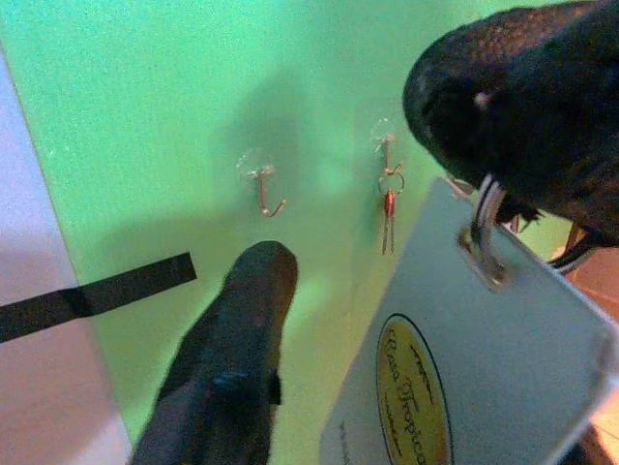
The front-to-back separation from the spot at pixel x=55, y=202 back to the spot at pixel x=164, y=247 is 1.4 inches.
The spot at pixel x=132, y=224 sits 7.7 inches from the camera.
Comparing how far the spot at pixel x=368, y=206 and the spot at pixel x=73, y=99 are from the camera, the farther is the spot at pixel x=368, y=206.
In camera coordinates, the spot at pixel x=243, y=176 has a depth of 8.7 inches.
Relative to the camera, the spot at pixel x=91, y=263 sits at a depth of 7.6 inches.
